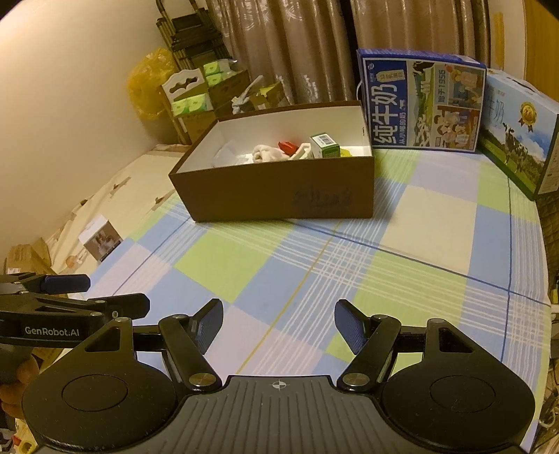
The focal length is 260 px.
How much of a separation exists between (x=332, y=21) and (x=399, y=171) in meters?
1.283

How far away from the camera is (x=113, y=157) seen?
150.2cm

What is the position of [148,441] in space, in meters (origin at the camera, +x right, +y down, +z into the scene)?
(-0.025, 0.038, 0.034)

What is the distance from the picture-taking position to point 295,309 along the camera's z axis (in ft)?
1.104

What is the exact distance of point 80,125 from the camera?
120.2 centimetres

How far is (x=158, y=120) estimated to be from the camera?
1.624 metres

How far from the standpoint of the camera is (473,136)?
44.3 cm

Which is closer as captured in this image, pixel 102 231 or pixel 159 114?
pixel 102 231

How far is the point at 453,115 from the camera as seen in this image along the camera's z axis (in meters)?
0.427

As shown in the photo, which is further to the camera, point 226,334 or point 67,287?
point 226,334

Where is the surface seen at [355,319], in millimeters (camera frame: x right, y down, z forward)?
(31, 32, 101)

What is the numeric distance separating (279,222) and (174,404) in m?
0.420

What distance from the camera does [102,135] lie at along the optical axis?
136.0 cm

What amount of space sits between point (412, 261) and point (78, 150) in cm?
188.1

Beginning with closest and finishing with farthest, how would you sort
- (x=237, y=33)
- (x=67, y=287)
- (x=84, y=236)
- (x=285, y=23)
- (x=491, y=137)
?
1. (x=67, y=287)
2. (x=491, y=137)
3. (x=84, y=236)
4. (x=285, y=23)
5. (x=237, y=33)

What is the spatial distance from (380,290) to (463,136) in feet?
1.434

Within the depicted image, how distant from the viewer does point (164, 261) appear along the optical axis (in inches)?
17.65
